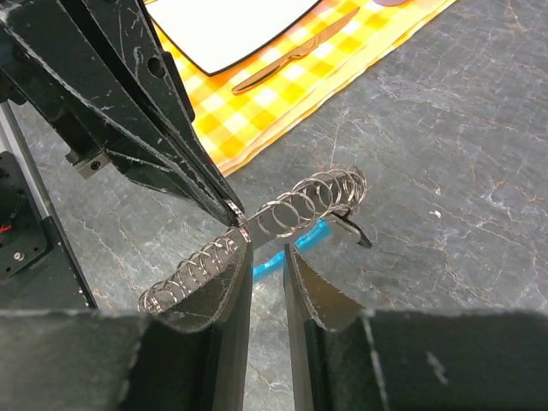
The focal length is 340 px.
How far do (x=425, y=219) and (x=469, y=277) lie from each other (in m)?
0.067

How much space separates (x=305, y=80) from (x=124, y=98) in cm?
32.6

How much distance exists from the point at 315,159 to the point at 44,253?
0.351 metres

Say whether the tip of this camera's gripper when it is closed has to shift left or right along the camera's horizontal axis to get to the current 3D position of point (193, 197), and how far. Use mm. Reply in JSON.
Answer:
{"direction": "left", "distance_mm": 40}

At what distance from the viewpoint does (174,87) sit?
15.8 centimetres

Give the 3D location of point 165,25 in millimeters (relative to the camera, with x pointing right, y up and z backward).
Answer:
(-165, 280, -514)

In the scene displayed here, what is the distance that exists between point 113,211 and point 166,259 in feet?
0.345

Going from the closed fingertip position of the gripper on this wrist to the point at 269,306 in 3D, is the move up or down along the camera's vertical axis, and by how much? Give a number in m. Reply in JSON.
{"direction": "down", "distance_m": 0.081}

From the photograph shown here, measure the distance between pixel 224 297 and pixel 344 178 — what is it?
0.119 meters

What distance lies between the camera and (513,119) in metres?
0.363

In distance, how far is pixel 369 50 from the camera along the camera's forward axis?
0.432m

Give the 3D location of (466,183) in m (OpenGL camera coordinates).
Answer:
(0.201, 0.024, -0.345)

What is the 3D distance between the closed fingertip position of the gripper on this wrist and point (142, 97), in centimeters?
9.3

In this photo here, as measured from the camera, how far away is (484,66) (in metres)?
0.395

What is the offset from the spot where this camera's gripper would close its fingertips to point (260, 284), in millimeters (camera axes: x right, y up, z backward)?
(-10, -61, -199)

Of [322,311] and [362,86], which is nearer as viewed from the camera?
[322,311]

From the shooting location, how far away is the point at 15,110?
53.5 centimetres

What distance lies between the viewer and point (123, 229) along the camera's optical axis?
0.407 metres

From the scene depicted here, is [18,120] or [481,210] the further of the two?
[18,120]

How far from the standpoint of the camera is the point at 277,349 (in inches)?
12.61

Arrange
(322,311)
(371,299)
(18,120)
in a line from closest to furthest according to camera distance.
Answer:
(322,311)
(371,299)
(18,120)

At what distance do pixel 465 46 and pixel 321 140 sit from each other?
218 mm

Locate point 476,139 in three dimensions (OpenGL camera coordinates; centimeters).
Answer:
(22.3, 7.3, -36.2)

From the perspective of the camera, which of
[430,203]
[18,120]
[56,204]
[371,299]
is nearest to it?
[371,299]

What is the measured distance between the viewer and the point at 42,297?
390mm

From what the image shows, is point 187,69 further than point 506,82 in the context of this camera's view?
Yes

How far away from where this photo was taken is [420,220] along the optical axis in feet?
1.116
